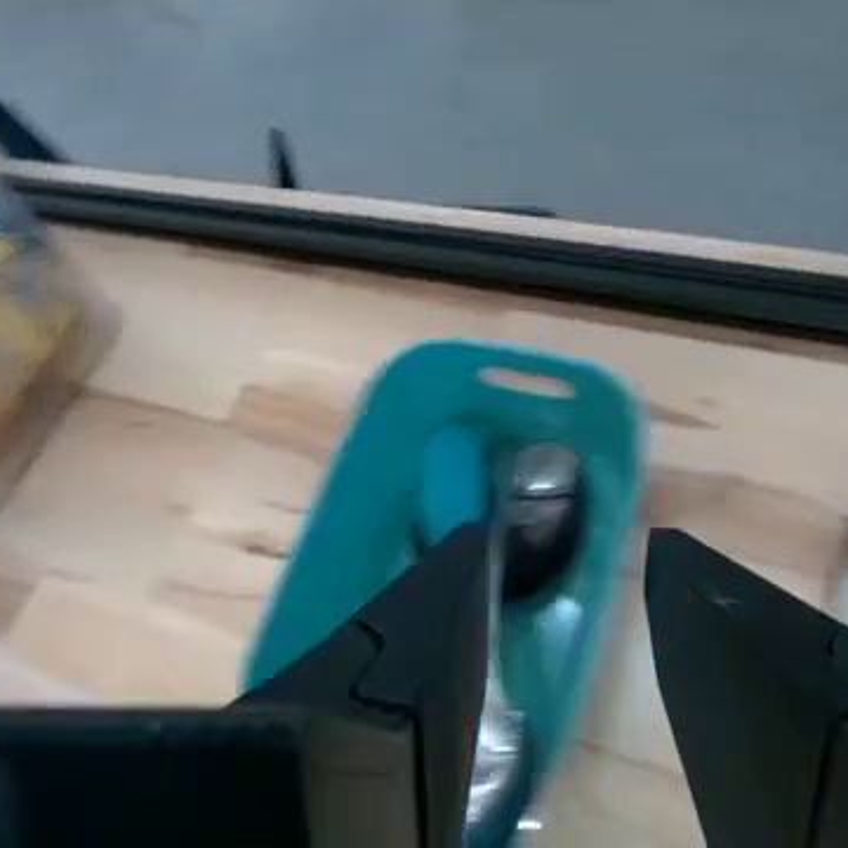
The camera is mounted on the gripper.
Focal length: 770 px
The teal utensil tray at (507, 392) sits 189 millimetres from the gripper's fingertips.
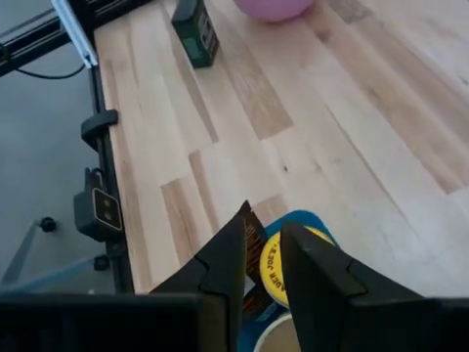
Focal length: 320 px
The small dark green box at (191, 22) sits 369 millimetres from the gripper's fingertips.
